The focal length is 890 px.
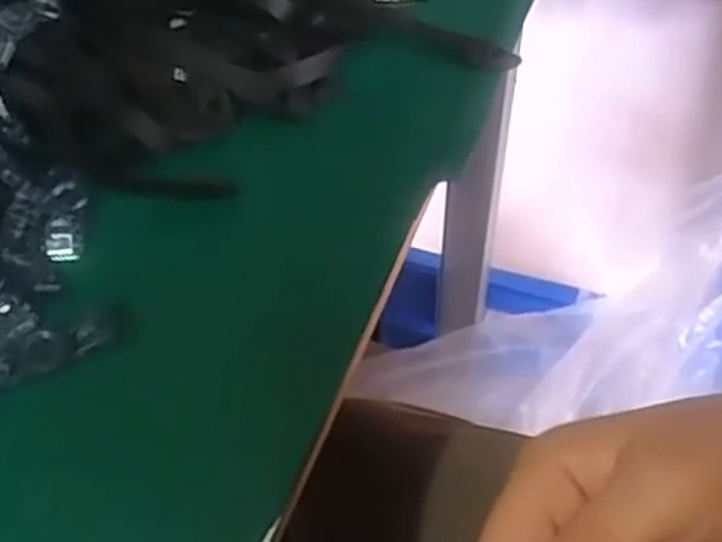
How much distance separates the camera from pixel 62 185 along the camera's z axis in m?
0.42

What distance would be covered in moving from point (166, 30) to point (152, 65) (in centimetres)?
2.2

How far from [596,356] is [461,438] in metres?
0.31

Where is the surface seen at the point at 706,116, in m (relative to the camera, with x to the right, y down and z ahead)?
(0.458, -0.206, 1.193)

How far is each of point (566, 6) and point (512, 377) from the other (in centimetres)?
60.1

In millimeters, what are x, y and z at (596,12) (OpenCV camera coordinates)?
(329, -364, 1250)

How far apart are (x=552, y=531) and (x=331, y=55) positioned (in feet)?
0.92

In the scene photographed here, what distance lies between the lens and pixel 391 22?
48.0 cm

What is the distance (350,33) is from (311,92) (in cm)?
4.1

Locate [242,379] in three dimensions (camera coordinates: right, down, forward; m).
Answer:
(-0.062, 0.056, 0.462)

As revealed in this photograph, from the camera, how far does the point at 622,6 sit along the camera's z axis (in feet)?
4.13

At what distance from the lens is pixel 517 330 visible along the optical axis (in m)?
0.89

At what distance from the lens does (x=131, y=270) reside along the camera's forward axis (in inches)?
16.97

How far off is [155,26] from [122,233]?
0.12m

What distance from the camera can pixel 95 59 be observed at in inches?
17.78

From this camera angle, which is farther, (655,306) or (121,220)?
(655,306)

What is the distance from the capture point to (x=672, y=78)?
122.0cm

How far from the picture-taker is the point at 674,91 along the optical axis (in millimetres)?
1210

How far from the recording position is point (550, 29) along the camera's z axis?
4.053ft
